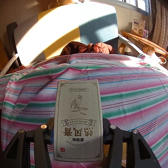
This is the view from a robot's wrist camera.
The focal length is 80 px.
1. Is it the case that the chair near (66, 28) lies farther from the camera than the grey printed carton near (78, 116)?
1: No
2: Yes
2: Yes
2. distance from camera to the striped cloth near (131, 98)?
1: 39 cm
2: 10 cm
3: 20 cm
3: 20 cm
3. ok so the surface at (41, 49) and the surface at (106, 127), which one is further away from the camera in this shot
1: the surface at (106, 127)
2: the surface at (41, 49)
2: the surface at (41, 49)
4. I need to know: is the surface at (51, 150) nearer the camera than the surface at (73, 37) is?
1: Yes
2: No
1: Yes
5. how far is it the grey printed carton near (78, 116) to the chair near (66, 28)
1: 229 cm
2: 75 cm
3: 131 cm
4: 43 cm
2: 75 cm
